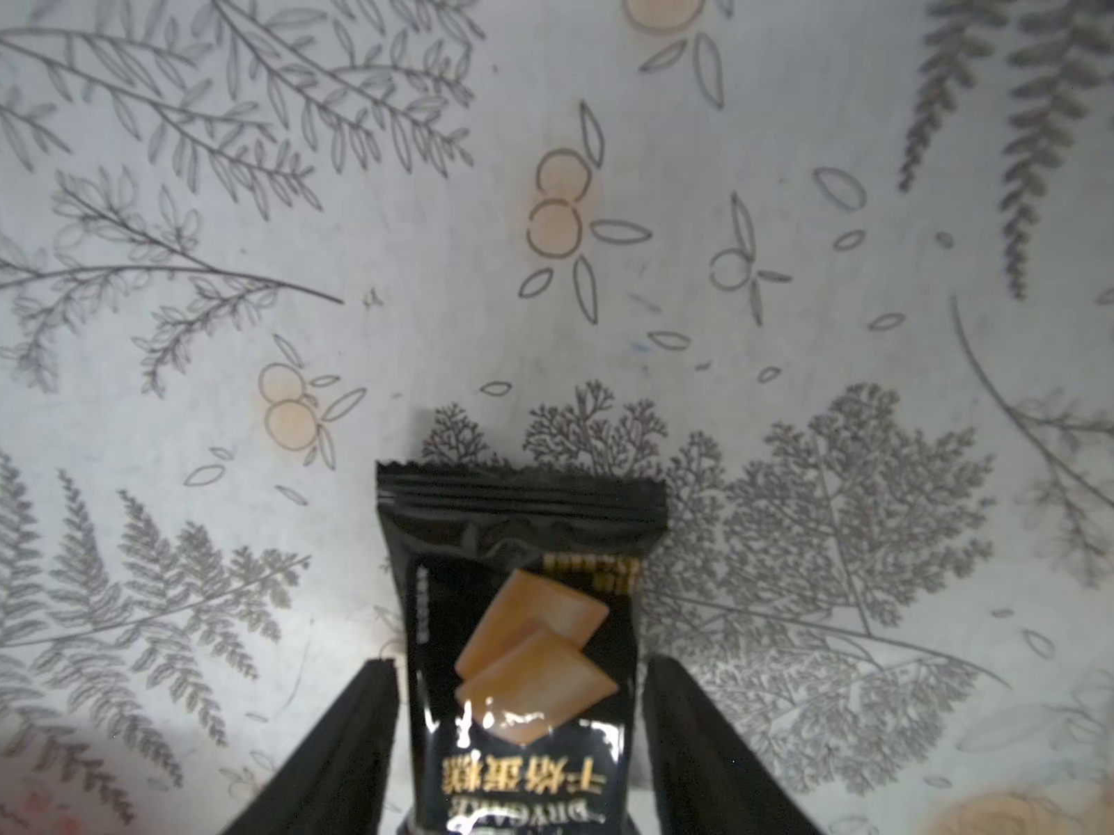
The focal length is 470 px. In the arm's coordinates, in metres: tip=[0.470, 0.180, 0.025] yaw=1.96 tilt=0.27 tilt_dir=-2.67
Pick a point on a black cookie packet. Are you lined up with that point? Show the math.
Black cookie packet: pixel (521, 528)
Spot straight below the gripper: (523, 684)
Error right in the picture ≈ -0.001 m
Error up in the picture ≈ 0.035 m
Picture right, in the arm's axes = (cos(yaw), sin(yaw)) = (cos(1.96), sin(1.96)) = (-0.379, 0.925)
Picture up, in the arm's axes = (-sin(yaw), cos(yaw)) = (-0.925, -0.379)
Move = error right × picture right + error up × picture up = -0.001 × (-0.379, 0.925) + 0.035 × (-0.925, -0.379) = (-0.032, -0.014) m
New position = tip + move = (0.470, 0.180) + (-0.032, -0.014) = (0.438, 0.166) m
Length of the move = √((-0.032)² + (-0.014)²) = 0.035 m
Lined up (within 0.02 m)? 0.035 ≥ 0.02, so no
